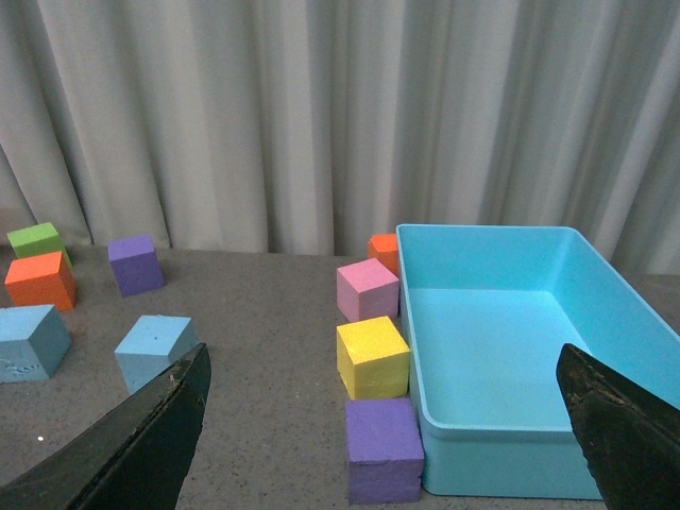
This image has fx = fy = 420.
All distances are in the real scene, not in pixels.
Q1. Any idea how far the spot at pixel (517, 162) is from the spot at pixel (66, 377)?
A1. ~27.0 inches

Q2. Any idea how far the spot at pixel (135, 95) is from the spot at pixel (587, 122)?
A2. Around 25.3 inches.

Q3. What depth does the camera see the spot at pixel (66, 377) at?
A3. I'd say 18.7 inches.

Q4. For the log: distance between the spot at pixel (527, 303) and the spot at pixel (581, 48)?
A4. approx 13.5 inches

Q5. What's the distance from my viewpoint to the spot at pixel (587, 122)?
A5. Its depth is about 22.9 inches.

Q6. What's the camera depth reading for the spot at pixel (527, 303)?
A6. Looks like 23.1 inches.

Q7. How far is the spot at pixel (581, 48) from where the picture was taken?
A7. 21.4 inches.

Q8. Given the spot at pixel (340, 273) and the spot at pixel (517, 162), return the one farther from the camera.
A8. The spot at pixel (517, 162) is the farther one.

